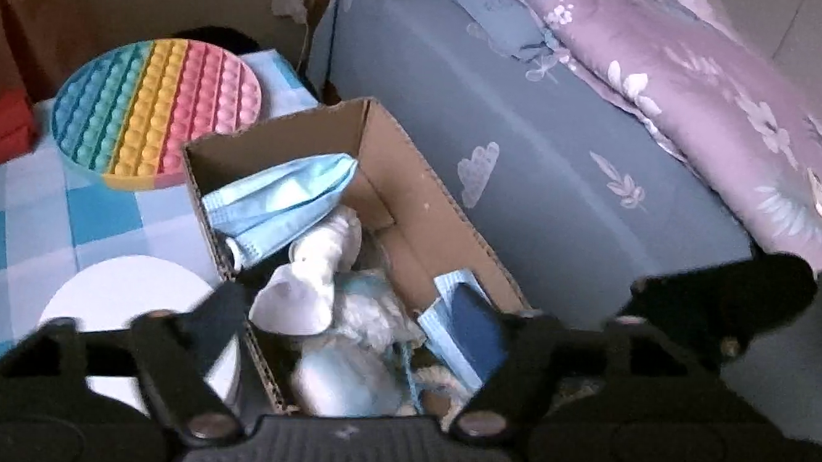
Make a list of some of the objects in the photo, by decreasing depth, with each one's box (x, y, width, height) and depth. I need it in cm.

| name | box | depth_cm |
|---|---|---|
| rainbow pop-it toy | [52, 39, 209, 152] | 34.9 |
| cardboard box | [185, 99, 342, 314] | 29.1 |
| blue face mask | [202, 154, 156, 117] | 23.6 |
| crumpled plastic bag | [302, 270, 123, 86] | 23.0 |
| crumpled plastic bag | [291, 336, 115, 81] | 19.5 |
| round white plate | [40, 255, 200, 157] | 18.6 |

